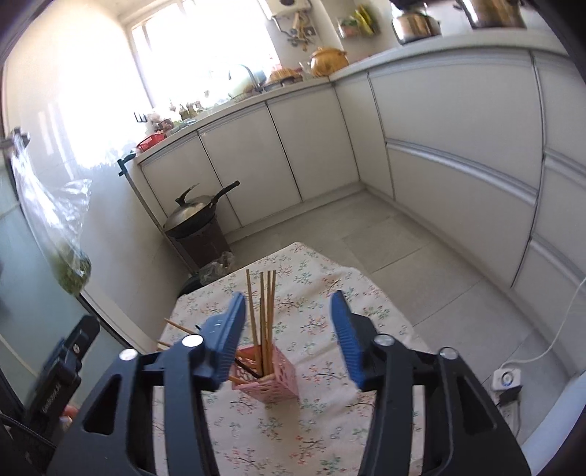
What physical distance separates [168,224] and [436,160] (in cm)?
117.9

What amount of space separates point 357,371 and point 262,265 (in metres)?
0.593

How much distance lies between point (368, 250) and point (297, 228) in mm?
491

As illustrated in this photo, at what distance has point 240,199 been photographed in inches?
50.53

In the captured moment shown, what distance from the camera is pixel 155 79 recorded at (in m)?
1.255

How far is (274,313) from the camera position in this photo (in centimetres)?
49.5

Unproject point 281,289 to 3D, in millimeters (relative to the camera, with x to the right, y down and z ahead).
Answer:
(-19, 116, 551)

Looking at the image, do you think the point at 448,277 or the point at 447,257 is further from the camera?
the point at 447,257

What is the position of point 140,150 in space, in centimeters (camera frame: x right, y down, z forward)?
(-88.9, -54.9, 105.0)

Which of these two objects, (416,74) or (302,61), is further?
(302,61)

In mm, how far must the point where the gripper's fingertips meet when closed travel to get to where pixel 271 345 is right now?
222

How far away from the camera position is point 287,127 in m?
1.132

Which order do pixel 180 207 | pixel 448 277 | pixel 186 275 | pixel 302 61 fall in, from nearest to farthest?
pixel 448 277, pixel 180 207, pixel 186 275, pixel 302 61

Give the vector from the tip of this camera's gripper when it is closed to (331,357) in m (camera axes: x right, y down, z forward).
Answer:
(0.075, 0.173, 0.239)

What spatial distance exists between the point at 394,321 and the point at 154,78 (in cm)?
219.1

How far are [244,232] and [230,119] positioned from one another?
2.257 ft

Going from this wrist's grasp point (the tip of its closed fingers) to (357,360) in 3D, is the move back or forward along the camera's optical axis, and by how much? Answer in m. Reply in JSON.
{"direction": "back", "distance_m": 0.056}

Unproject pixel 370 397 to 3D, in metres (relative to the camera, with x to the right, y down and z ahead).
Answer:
(0.129, 0.246, 0.279)

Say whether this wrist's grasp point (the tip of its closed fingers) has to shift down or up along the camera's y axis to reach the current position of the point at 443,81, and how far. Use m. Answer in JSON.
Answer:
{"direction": "up", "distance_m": 0.485}

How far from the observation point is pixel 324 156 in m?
1.257

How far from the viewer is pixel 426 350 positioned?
0.307 metres

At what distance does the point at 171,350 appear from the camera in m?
0.069

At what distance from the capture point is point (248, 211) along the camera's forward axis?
4.389 feet

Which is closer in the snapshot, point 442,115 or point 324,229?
point 442,115

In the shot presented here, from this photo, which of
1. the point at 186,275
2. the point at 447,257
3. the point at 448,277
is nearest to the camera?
the point at 448,277

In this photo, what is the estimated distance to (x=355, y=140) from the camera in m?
1.170

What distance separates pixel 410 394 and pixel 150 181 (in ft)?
4.572
